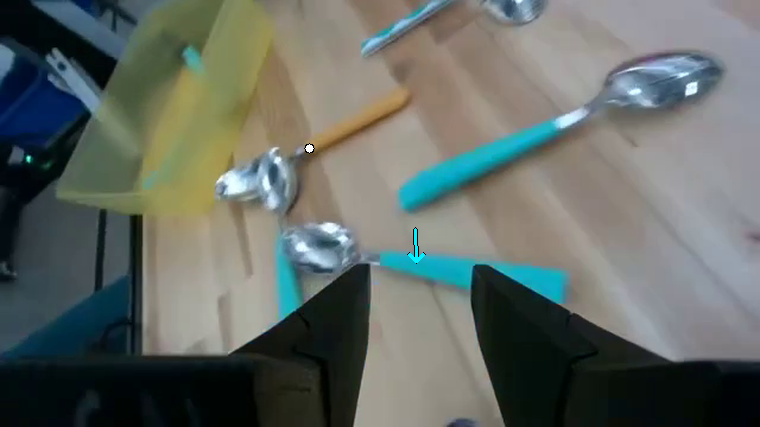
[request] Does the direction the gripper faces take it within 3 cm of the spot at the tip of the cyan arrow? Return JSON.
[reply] {"estimate": false}
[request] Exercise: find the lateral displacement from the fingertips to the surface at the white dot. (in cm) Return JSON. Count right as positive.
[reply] {"right_cm": -7.6}
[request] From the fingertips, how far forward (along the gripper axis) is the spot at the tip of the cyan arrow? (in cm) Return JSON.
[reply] {"estimate_cm": 11.4}
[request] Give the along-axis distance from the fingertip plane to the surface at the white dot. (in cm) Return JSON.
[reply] {"estimate_cm": 23.1}
